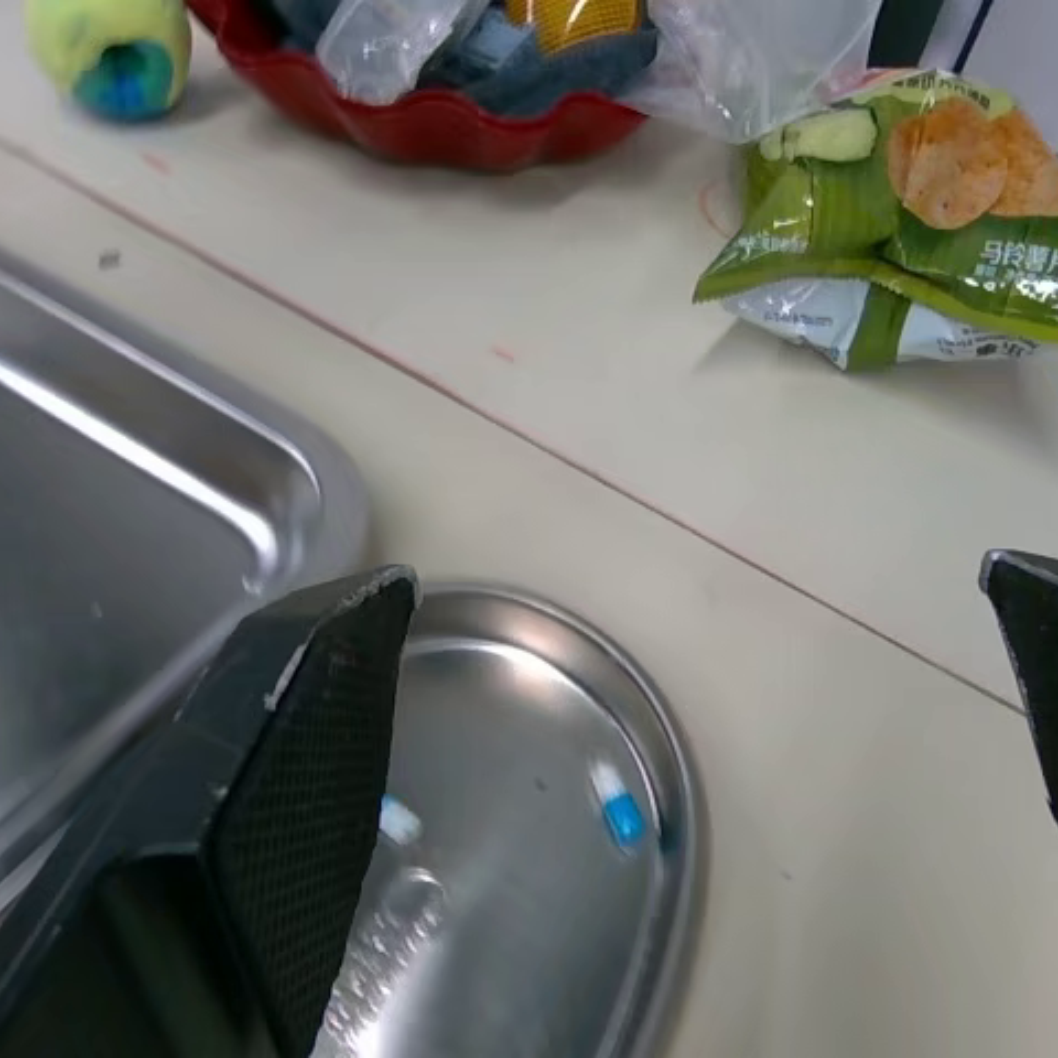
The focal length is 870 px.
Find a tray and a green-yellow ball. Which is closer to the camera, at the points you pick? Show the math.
Tray: pixel (510, 935), depth ≈ 19.1 cm
Green-yellow ball: pixel (113, 54), depth ≈ 35.4 cm
Comparison: 19.1 < 35.4
Closer: tray
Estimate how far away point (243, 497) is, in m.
0.250
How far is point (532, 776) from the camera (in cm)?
21.5
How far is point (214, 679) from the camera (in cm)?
6.8
